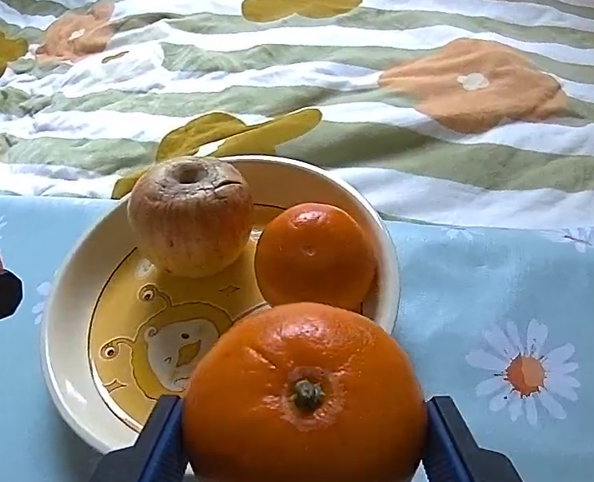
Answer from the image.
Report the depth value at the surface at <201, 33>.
Measured from the camera, the surface at <201, 33> is 93.5 centimeters away.
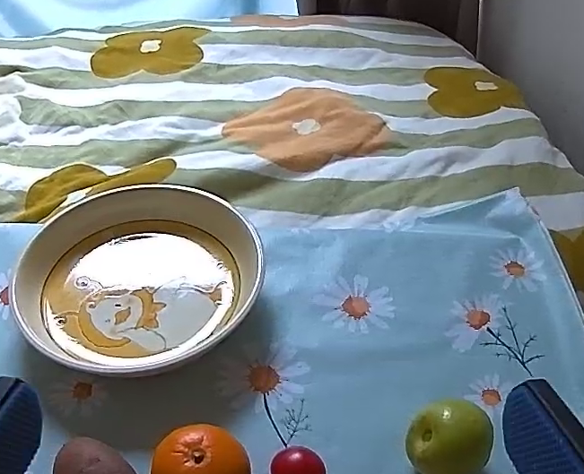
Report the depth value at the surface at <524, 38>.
Measured from the camera, the surface at <524, 38> is 124.3 centimeters away.
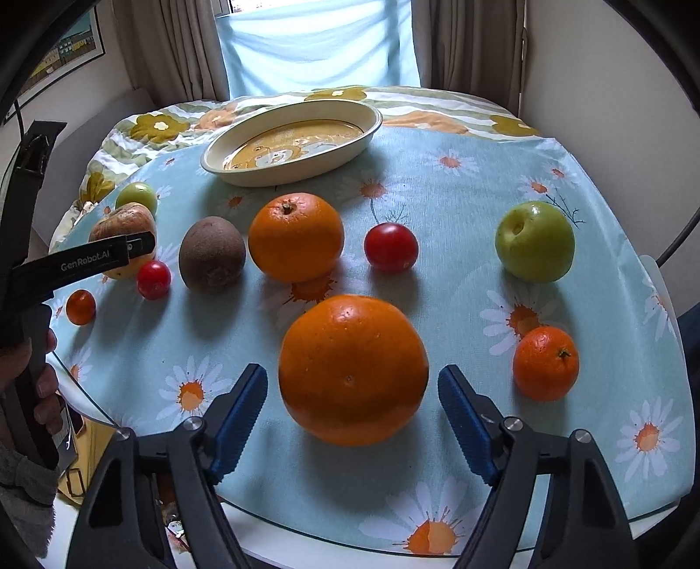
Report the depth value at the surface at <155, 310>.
Measured from the camera, the surface at <155, 310> is 16.8 centimeters away.
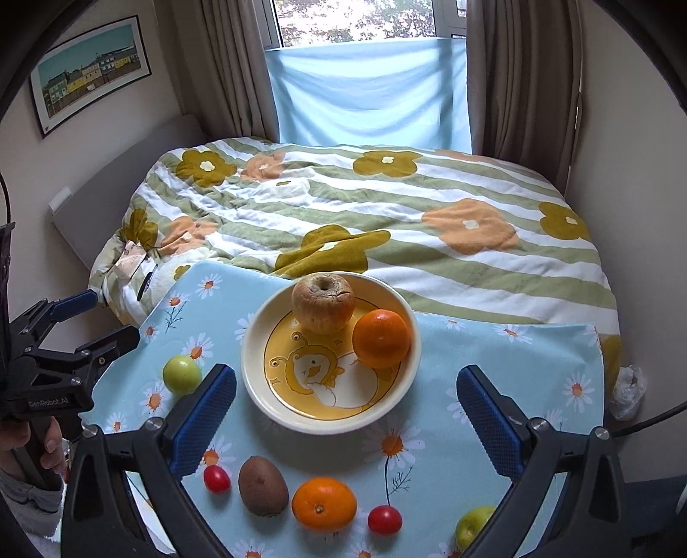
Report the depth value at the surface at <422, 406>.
Measured from the camera, the surface at <422, 406> is 25.3 centimeters away.
